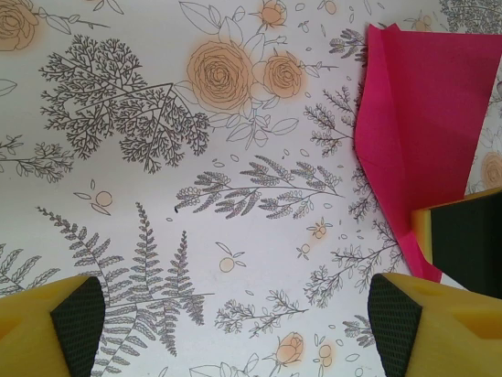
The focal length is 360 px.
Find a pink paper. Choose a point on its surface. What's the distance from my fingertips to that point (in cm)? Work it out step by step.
Where the fingertips would meet: pixel (235, 290), depth ≈ 9.4 cm
Pink paper: pixel (430, 80), depth ≈ 24.3 cm
Forward = object depth − fingertip depth = 24.3 − 9.4 = 14.9 cm
Right of the fingertips ≈ 13.7 cm
Down from the fingertips ≈ -8.9 cm
Straight-line distance = √(forward² + right² + down²) = √(14.9² + 13.7² + (-8.9)²) = 22.1 cm
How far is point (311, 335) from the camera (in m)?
0.212
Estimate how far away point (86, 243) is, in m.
0.164
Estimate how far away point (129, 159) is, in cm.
17.5
